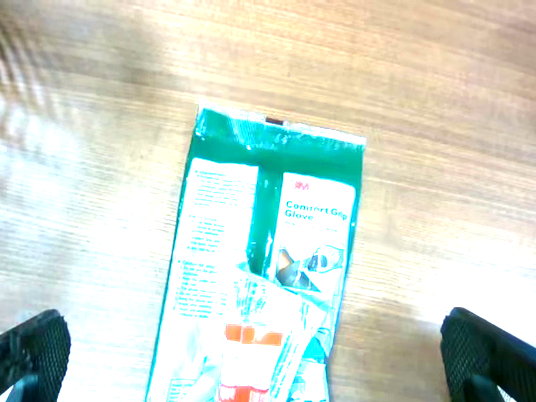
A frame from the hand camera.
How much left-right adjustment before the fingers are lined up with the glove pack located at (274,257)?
0.5 inches to the right.
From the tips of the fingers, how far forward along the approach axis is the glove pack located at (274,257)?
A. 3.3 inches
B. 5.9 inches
B
